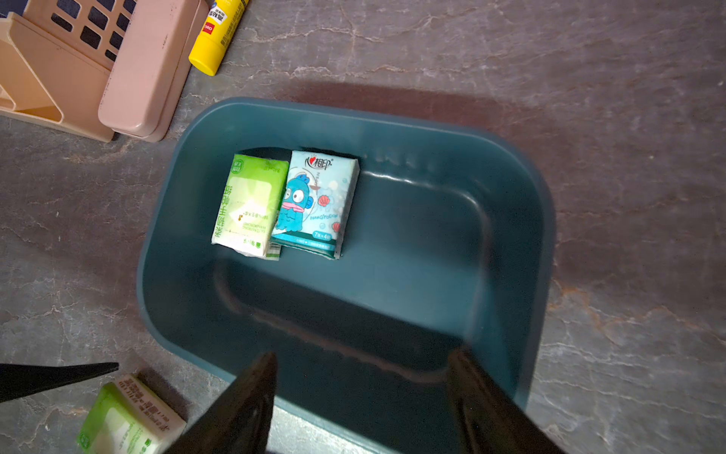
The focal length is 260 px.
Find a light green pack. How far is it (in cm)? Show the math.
Location: (255, 182)
Endpoints: (238, 251), (262, 158)
Size in the image = √((262 − 238)² + (251 − 158)²) = 96 px
Actual size ≈ 7.2 cm
Distance = focal length × actual size / size in the image = 260 × 7.2 / 96 = 19.5 cm
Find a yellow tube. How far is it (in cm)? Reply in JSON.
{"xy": [205, 63], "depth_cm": 25.7}
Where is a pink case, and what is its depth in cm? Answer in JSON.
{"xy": [149, 71], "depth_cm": 25.7}
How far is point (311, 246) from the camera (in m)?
0.19
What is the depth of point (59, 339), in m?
0.27
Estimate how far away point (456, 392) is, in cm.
8.9
